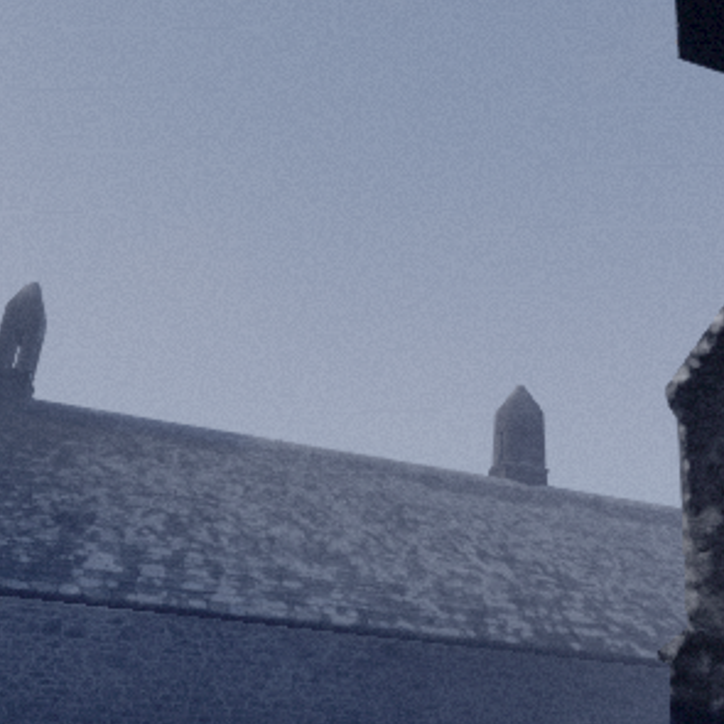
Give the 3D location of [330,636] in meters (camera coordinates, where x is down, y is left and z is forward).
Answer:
(7.00, 0.85, 20.13)

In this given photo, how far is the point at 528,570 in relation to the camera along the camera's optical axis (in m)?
25.1

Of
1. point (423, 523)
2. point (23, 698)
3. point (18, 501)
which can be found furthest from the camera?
point (423, 523)

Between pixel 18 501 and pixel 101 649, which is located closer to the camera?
pixel 101 649

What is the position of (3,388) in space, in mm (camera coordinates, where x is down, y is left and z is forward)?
(863, 11501, 24814)

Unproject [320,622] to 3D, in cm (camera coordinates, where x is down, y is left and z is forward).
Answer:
(657, 110, 1997)

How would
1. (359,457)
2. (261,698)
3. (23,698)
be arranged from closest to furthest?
(23,698)
(261,698)
(359,457)

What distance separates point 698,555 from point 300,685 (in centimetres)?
1600

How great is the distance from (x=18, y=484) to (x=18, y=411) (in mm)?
3933

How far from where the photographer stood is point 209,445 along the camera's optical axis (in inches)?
1045

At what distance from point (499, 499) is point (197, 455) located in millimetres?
11251

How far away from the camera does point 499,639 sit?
21.4m

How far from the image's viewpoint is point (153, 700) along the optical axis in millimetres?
18392

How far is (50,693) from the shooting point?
17.8 m

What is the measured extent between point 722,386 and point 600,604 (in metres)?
20.6

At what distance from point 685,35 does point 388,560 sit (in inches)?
737

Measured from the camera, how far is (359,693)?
65.3ft

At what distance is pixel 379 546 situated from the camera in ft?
78.1

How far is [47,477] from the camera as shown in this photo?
72.9ft

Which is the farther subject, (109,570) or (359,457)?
(359,457)

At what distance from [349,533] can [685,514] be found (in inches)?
747

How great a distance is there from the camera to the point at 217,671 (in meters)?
19.0
